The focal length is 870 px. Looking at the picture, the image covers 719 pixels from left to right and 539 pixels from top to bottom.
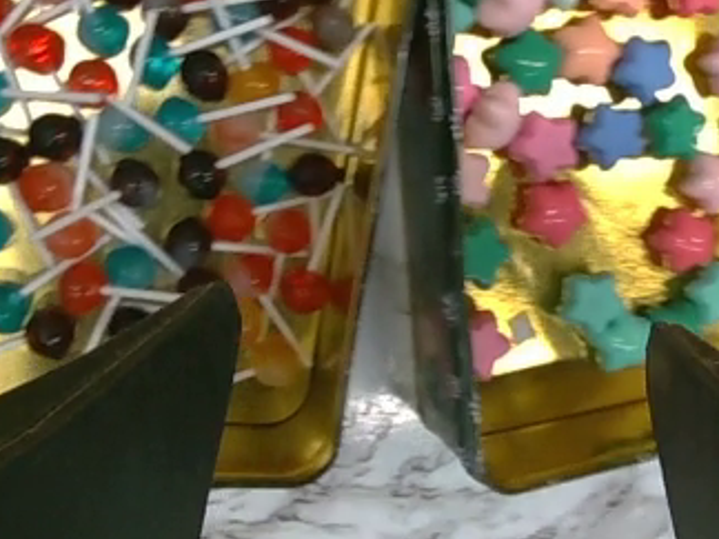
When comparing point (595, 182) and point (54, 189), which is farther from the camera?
point (595, 182)

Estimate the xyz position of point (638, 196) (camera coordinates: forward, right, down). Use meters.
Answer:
(0.308, 0.102, -0.027)

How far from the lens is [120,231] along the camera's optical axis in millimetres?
261

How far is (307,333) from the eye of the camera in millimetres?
278

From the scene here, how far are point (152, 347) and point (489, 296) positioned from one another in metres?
0.19

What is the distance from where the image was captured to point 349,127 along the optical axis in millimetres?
272

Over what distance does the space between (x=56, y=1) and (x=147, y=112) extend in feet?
0.12

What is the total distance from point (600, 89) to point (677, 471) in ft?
0.66

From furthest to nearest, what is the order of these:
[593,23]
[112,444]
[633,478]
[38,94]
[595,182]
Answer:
[633,478] > [595,182] > [593,23] > [38,94] > [112,444]

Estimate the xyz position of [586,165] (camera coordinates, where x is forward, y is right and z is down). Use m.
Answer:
(0.301, 0.081, -0.037)

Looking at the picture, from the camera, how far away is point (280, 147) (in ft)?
0.88

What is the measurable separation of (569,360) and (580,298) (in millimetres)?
30

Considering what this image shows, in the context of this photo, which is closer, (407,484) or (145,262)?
(145,262)

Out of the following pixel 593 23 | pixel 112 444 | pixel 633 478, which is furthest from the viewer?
pixel 633 478

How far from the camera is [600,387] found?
0.32m

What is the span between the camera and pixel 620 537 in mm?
334

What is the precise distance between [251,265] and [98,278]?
4.3 cm

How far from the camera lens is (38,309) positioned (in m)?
0.26

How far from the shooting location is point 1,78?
24.5cm

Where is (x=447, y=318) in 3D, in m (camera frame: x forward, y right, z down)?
(0.257, 0.026, 0.014)

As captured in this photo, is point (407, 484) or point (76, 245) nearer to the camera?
point (76, 245)

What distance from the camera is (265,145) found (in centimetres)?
25.5

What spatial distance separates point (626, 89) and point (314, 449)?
161 mm
